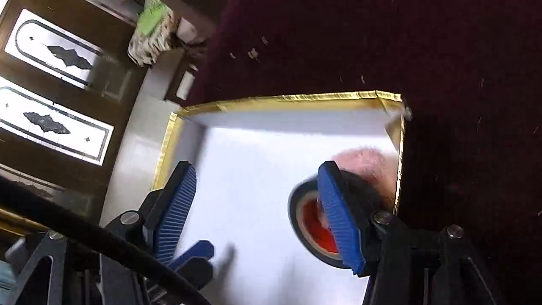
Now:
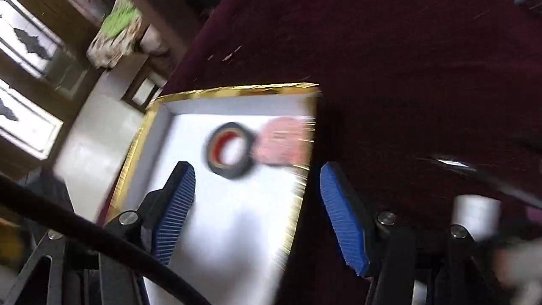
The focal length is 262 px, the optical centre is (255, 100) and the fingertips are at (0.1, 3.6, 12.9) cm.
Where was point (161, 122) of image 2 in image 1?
[191, 135]
